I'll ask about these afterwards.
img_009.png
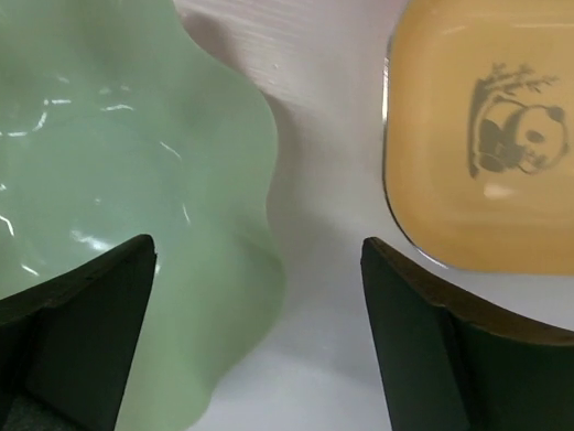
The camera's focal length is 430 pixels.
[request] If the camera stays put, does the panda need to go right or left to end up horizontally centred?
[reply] Left.
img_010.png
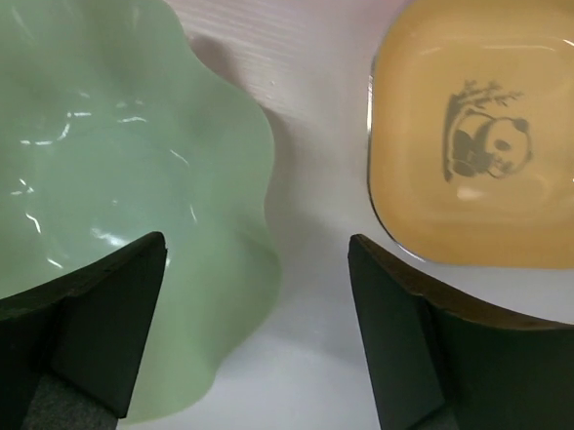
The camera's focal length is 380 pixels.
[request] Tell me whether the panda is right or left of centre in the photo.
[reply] Right.
